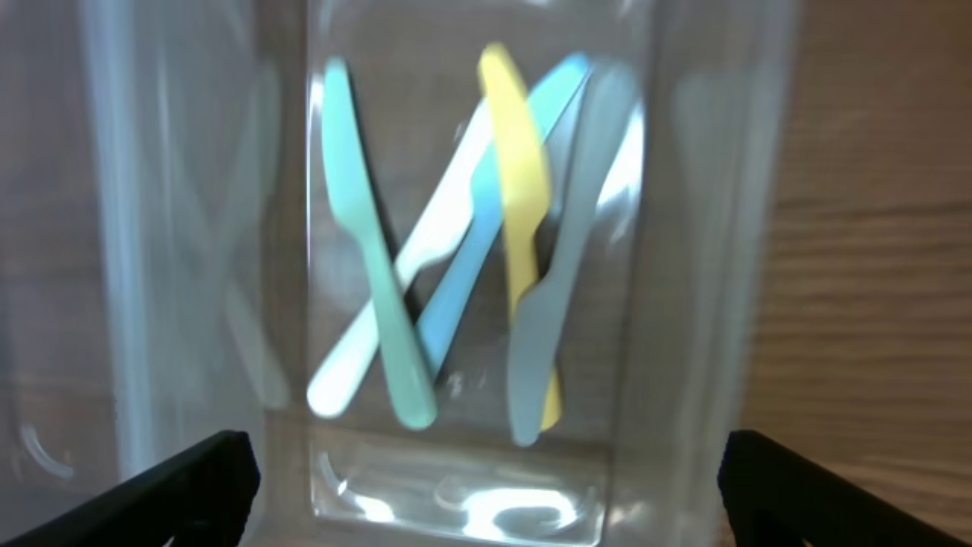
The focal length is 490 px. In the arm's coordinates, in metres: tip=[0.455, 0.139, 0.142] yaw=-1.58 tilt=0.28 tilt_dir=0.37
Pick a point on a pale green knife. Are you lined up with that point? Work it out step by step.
Pale green knife: pixel (345, 172)
Where the gripper would land: (515, 296)
Gap right in the picture ≈ -0.083 m
Gap up in the picture ≈ 0.057 m
Picture right, in the arm's axes = (cos(yaw), sin(yaw)) = (cos(-1.58), sin(-1.58)) = (-0.009, -1.000)
Picture up, in the arm's axes = (-sin(yaw), cos(yaw)) = (1.000, -0.009)
Move = gap right * picture right + gap up * picture up = -0.083 * (-0.009, -1.000) + 0.057 * (1.000, -0.009) = (0.058, 0.082) m
Target = tip + move = (0.455, 0.139) + (0.058, 0.082) = (0.513, 0.221) m
Distance to move = sqrt(0.058^2 + 0.082^2) = 0.100 m
Lined up (within 0.02 m)? 0.100 >= 0.02, so no
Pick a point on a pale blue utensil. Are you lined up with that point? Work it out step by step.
Pale blue utensil: pixel (552, 96)
Where the gripper would land: (515, 296)
Gap right in the picture ≈ 0.014 m
Gap up in the picture ≈ 0.091 m
Picture right, in the arm's axes = (cos(yaw), sin(yaw)) = (cos(-1.58), sin(-1.58)) = (-0.009, -1.000)
Picture up, in the arm's axes = (-sin(yaw), cos(yaw)) = (1.000, -0.009)
Move = gap right * picture right + gap up * picture up = 0.014 * (-0.009, -1.000) + 0.091 * (1.000, -0.009) = (0.091, -0.015) m
Target = tip + move = (0.455, 0.139) + (0.091, -0.015) = (0.546, 0.124) m
Distance to move = sqrt(0.091^2 + (-0.015)^2) = 0.092 m
Lined up (within 0.02 m)? 0.092 >= 0.02, so no
